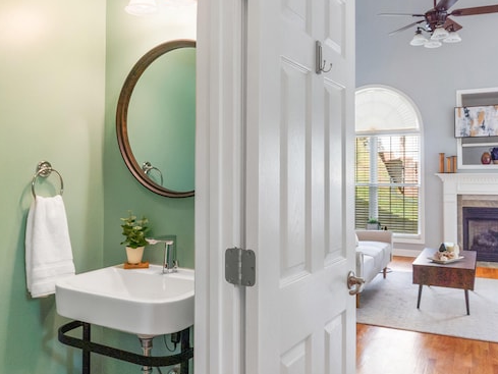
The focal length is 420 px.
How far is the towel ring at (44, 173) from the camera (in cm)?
177.0
